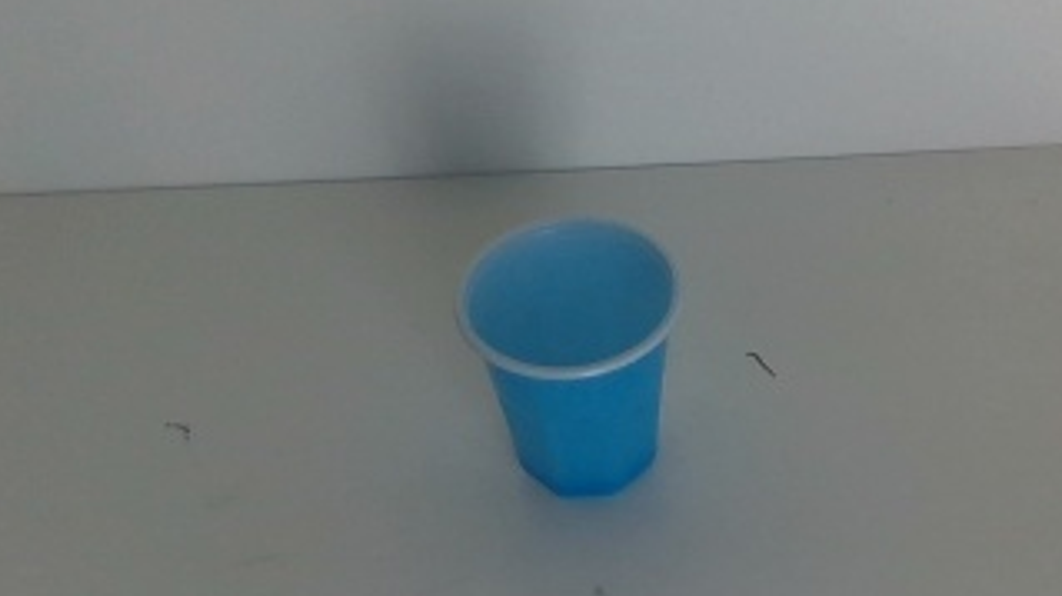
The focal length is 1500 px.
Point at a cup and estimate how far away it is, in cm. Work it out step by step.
Location: (574, 288)
Edge pixels: (567, 221), (567, 494)
Span in the image = 494 - 221 = 273 px
True span ≈ 9.2 cm
Distance = focal length * true span / span in the image = 1500 * 9.2 / 273 = 50.5 cm
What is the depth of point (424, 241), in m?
0.617
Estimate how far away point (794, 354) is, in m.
0.562
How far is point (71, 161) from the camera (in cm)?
63.1
